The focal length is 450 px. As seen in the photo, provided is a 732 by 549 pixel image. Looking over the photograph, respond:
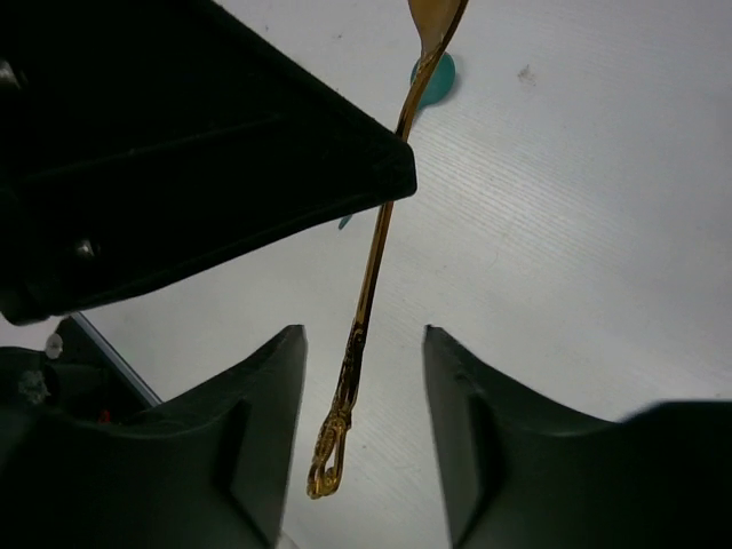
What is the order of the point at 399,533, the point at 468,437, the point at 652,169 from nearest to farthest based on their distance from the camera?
the point at 468,437 < the point at 652,169 < the point at 399,533

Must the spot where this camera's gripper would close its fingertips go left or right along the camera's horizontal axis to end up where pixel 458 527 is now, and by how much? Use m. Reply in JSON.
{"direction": "right", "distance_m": 0.020}

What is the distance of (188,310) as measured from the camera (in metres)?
0.469

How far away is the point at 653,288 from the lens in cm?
30.9

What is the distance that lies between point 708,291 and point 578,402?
0.370 ft

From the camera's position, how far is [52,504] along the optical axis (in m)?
0.037

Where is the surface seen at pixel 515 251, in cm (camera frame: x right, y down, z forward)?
(11.9, -1.7, 35.0)

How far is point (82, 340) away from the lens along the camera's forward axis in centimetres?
51.6

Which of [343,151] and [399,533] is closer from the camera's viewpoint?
[343,151]

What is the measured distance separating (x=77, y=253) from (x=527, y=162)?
34.3 cm

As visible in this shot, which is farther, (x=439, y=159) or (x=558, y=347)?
(x=439, y=159)

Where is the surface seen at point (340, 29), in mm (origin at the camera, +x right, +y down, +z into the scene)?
(-22, -244, 449)

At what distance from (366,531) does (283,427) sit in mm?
301

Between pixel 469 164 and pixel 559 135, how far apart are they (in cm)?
7.2

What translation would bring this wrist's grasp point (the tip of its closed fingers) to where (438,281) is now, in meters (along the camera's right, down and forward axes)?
(0.063, -0.013, 0.220)

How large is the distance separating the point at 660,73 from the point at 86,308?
0.398m

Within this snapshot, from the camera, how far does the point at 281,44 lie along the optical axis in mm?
476

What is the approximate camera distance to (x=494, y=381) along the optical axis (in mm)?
94

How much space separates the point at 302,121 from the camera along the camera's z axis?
3.66 inches

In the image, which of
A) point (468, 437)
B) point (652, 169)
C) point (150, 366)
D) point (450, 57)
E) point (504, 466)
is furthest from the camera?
point (150, 366)

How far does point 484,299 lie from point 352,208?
27.0 cm

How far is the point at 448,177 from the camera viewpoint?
0.380 metres

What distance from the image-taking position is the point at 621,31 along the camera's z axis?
0.344 metres

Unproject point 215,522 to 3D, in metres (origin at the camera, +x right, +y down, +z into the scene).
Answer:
(-0.022, 0.037, 0.067)

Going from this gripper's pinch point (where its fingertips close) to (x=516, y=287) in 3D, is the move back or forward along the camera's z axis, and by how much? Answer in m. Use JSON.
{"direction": "forward", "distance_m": 0.196}

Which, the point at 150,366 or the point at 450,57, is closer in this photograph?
the point at 450,57

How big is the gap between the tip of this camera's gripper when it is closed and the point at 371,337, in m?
0.239
